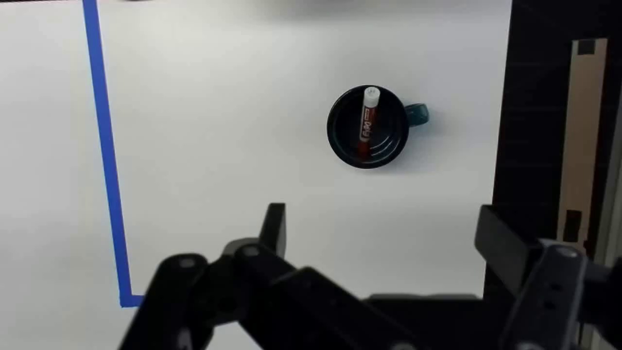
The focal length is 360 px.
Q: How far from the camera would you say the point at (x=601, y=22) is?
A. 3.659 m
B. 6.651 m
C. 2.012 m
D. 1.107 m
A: D
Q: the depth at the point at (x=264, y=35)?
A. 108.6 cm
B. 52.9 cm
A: B
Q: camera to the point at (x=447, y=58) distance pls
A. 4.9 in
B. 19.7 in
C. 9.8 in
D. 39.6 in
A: B
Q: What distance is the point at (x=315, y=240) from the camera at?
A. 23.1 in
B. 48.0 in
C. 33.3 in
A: A
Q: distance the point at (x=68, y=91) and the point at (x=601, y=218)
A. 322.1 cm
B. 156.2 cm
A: B
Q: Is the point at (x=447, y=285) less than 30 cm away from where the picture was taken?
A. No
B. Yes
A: A
